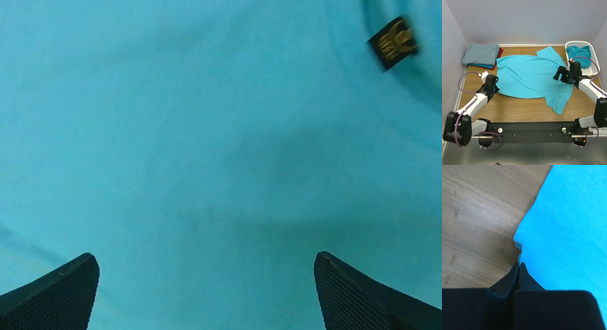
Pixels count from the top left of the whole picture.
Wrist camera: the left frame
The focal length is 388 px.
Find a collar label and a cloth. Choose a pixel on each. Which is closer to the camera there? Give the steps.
Collar label: pixel (391, 41), depth ≈ 15.3 cm
Cloth: pixel (197, 120), depth ≈ 22.4 cm
Comparison: 15.3 < 22.4
Closer: collar label
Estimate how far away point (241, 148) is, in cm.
21.7
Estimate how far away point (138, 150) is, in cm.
24.4
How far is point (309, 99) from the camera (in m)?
0.197
